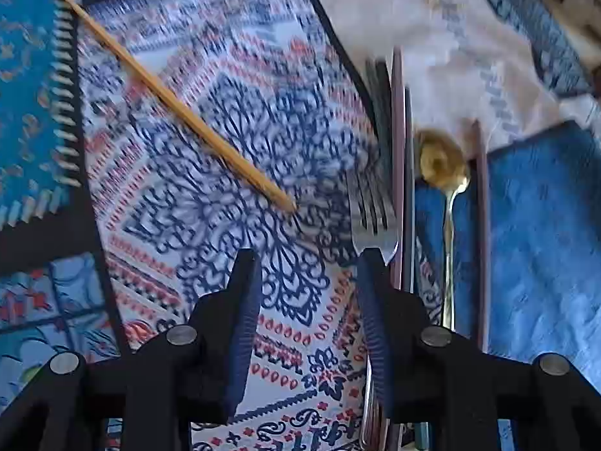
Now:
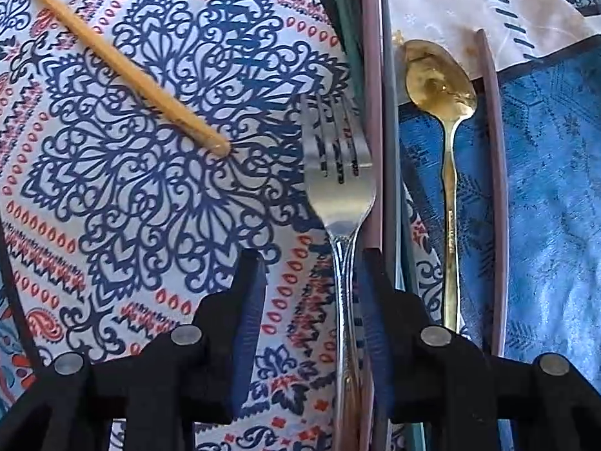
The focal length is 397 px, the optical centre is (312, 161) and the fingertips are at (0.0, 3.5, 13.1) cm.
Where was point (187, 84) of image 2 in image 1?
[261, 156]
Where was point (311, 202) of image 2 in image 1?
[354, 247]
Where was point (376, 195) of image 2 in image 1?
[398, 243]
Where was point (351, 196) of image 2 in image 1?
[382, 243]
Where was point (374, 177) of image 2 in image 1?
[397, 230]
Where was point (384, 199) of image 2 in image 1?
[403, 246]
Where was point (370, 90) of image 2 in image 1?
[395, 167]
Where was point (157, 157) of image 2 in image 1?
[240, 210]
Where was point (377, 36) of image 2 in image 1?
[401, 128]
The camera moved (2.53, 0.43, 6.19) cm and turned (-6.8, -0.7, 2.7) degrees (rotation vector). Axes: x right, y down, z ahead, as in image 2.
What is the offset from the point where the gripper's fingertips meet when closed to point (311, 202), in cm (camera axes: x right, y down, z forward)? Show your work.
Match in image 1: (354, 247)
Lens distortion: small
Without the rotation = (354, 247) rotated by (6.8, 0.7, -2.7) degrees = (361, 197)
Disparity in x = 361 - 311 = 50 px
Pixels from centre = 361 - 312 = 49 px
Depth = (focal length · move right - pixels from centre · move ahead) / disparity = (397 · 2.53 - 49 · 6.19) / 50 = (1004.41 - 303.31) / 50 = 701.1 / 50 = 14.0 cm
Right of the camera = (x - centre x) · depth / focal length = (311 - 312) · 14.0 / 397 = 0.0 cm
Down from the camera = (y - centre y) · depth / focal length = (202 - 161) · 14.0 / 397 = 1.4 cm
Offset = (right, down, depth) - fingertips = (0.0, 1.4, 14.0) - (0.0, 3.5, 13.1) = (0.0, -2.1, 0.9) cm
Would the fingertips close on that exact spot? maybe
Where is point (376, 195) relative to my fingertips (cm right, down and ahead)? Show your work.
Match in image 1: (398, 243)
Lens distortion: too large to triangulate
Depth ≈ 14.1 cm
Right of the camera = (x - centre x) · depth / focal length = (376 - 312) · 14.1 / 397 = 2.3 cm
Down from the camera = (y - centre y) · depth / focal length = (195 - 161) · 14.1 / 397 = 1.2 cm
Offset = (right, down, depth) - fingertips = (2.3, 1.2, 14.1) - (0.0, 3.5, 13.1) = (2.3, -2.3, 1.0) cm
Would the fingertips close on that exact spot? no
